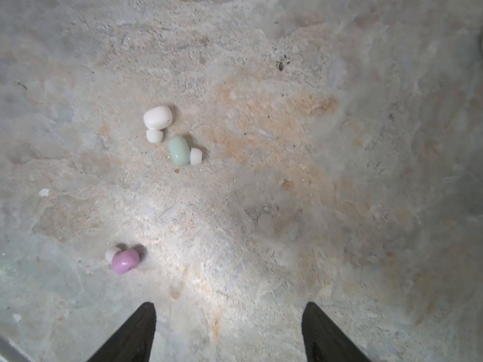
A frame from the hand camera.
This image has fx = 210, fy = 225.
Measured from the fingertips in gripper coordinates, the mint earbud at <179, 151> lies 36 mm to the left, 46 mm up and 86 mm forward.
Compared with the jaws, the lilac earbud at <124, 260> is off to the left.
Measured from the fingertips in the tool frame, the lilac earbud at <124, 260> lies 80 mm to the left, 27 mm down and 59 mm forward.
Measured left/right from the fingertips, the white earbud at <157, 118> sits 52 mm to the left.
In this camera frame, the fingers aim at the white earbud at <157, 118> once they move up.
